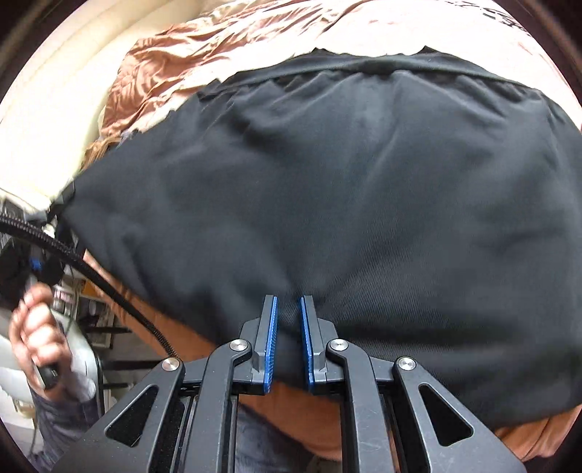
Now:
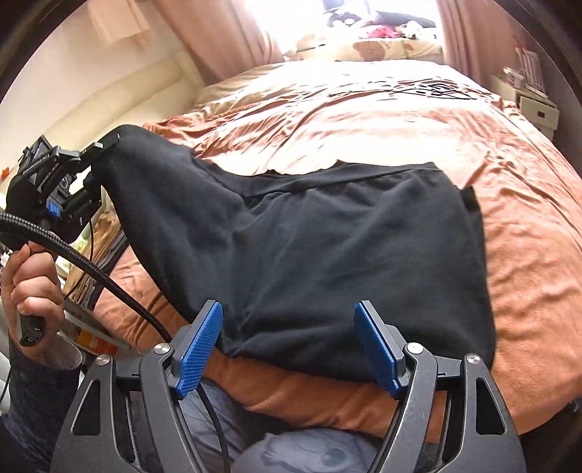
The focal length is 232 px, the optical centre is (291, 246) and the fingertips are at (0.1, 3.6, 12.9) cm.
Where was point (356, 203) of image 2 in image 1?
[483, 107]
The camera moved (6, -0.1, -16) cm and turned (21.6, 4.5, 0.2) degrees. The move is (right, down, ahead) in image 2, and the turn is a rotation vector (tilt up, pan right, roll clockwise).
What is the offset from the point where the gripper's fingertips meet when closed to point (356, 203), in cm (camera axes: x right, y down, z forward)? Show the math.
In image 1: (483, 107)
Lens distortion: too large to triangulate
Depth ≈ 32.7 cm
Right of the camera ≈ 9.6 cm
Down from the camera ≈ -6.2 cm
From the fingertips = (right, down, depth) - fingertips = (9.6, -6.2, 32.7) - (0.1, 3.6, 12.9) = (9.5, -9.8, 19.8) cm
If I closed now, would that point be between the fingertips? no
